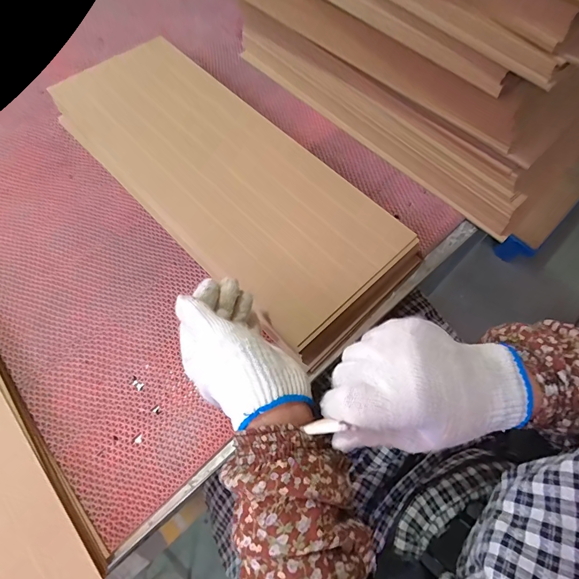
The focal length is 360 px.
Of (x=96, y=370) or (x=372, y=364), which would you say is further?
(x=96, y=370)

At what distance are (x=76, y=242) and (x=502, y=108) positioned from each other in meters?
0.53

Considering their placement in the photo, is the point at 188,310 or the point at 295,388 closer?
the point at 295,388

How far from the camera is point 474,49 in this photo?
348mm

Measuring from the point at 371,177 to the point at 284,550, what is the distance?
44.5 cm

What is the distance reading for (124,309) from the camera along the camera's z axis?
1.413ft

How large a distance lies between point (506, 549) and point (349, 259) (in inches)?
11.27

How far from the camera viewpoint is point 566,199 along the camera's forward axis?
1.02m

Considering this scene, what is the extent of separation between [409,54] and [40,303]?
0.51 metres

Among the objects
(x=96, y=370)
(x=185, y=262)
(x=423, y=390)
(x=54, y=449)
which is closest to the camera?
(x=423, y=390)

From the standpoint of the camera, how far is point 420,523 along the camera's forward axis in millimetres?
326

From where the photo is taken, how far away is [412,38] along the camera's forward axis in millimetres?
384

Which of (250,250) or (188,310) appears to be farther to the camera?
(250,250)

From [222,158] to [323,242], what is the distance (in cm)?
18.0

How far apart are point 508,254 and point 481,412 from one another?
105.6 centimetres

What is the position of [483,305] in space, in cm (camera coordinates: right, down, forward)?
(64.2, 5.4, 120.3)

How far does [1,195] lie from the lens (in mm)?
494

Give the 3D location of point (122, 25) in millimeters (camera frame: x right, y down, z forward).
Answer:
(-296, -469, 646)

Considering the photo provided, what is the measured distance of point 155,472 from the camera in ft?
1.18

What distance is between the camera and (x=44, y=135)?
531 mm

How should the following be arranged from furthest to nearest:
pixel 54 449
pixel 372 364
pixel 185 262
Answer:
pixel 185 262
pixel 54 449
pixel 372 364

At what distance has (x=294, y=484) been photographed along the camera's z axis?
0.732ft

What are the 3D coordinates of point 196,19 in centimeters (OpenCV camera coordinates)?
(-16.6, -48.1, 64.7)
